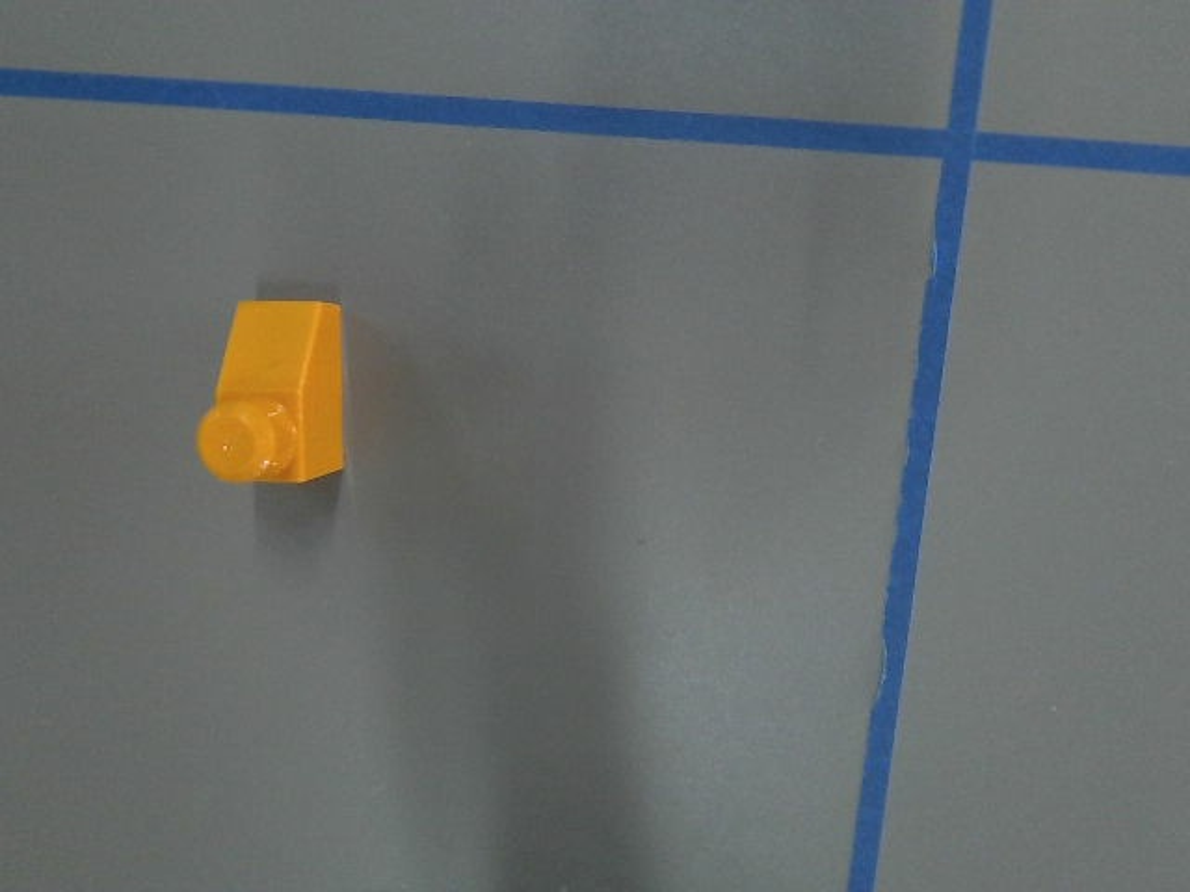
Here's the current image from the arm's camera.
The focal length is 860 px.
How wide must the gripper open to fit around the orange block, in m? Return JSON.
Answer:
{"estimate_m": 0.044}
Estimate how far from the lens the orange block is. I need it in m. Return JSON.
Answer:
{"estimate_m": 0.283}
